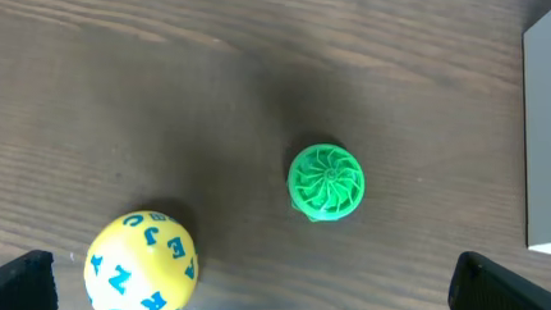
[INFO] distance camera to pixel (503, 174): 32.8 cm
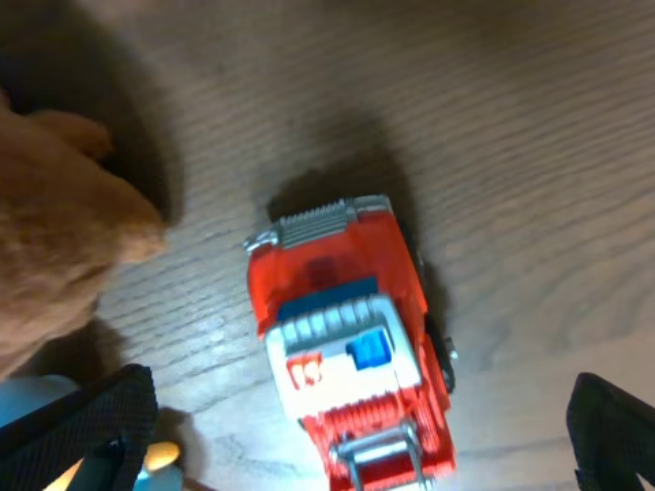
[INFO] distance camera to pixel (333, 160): 17.3 cm
